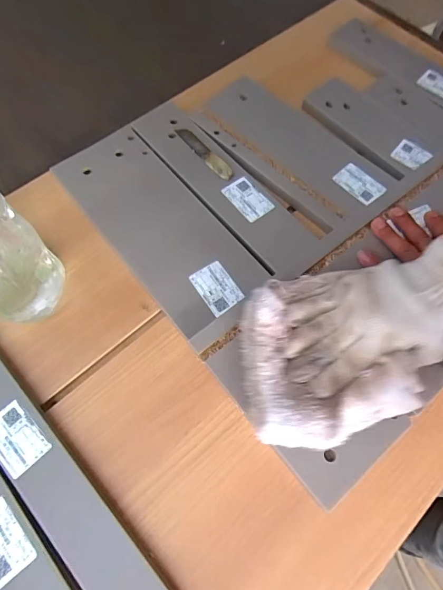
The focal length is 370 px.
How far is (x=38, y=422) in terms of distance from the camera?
0.351 meters

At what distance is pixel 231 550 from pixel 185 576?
0.145ft

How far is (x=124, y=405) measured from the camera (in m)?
0.374

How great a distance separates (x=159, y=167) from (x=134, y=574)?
0.433 metres

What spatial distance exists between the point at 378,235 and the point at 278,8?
69.0cm

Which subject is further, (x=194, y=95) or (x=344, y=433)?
(x=194, y=95)

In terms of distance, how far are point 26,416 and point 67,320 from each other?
0.107 metres

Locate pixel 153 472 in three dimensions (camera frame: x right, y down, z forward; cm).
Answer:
(-6.5, 17.0, 35.1)

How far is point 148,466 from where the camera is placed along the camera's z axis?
35.3 centimetres

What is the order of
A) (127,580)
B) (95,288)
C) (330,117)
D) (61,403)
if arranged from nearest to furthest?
1. (127,580)
2. (61,403)
3. (95,288)
4. (330,117)

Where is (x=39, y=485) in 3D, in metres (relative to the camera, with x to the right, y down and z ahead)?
(-0.164, 0.172, 0.332)

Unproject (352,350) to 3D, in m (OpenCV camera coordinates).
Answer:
(0.119, 0.050, 0.335)

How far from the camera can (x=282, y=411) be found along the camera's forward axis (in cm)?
31.4

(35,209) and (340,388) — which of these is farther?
(35,209)

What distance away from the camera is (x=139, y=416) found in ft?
1.213

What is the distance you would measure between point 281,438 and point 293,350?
8.0 centimetres

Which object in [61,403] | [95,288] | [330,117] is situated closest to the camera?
[61,403]

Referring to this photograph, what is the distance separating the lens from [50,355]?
0.394 meters

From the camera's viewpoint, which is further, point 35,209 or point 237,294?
point 35,209

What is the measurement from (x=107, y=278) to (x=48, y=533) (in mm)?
253

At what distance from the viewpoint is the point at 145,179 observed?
466 mm

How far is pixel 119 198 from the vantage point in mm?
457

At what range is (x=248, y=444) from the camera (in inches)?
14.33
